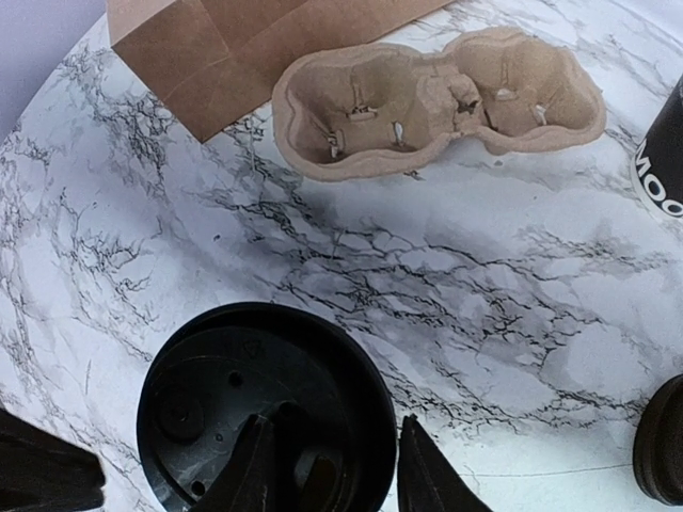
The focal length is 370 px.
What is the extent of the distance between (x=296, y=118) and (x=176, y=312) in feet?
0.499

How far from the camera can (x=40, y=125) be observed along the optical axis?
357 mm

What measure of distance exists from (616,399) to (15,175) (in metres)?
0.634

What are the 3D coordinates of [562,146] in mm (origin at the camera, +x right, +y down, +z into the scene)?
(131, -61, 176)

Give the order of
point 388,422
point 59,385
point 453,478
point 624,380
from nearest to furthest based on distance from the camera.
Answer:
1. point 453,478
2. point 388,422
3. point 624,380
4. point 59,385

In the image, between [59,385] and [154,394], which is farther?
[59,385]

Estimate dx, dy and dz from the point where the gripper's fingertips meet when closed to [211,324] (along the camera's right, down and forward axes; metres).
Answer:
(-0.039, -0.029, 0.016)

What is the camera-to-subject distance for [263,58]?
0.236 m

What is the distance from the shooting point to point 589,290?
0.629 ft

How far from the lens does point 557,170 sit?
217mm

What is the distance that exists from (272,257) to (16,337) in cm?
29.1

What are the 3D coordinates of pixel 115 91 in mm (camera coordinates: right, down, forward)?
(-239, -178, 330)

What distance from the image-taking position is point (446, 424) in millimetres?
188

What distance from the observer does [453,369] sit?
197 mm

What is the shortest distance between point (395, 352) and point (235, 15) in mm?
231

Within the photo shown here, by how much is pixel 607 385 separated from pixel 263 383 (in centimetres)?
20.9

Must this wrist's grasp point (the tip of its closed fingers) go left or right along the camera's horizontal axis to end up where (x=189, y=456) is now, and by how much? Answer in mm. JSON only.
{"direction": "left", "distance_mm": 44}

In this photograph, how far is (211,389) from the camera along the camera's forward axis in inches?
3.81

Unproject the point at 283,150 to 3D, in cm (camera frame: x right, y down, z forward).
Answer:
(-2.8, -5.9, 20.6)

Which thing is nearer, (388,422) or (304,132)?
(388,422)

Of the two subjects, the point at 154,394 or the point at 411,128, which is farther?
the point at 411,128

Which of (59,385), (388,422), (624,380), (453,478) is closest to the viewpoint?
(453,478)

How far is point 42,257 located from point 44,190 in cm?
8.3

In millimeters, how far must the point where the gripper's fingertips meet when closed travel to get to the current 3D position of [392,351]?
118

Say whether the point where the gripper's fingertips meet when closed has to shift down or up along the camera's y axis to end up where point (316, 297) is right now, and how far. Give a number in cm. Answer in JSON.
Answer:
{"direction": "up", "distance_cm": 2.5}

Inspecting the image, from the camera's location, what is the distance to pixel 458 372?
0.641 feet

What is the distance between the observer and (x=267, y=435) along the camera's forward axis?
3.34 inches
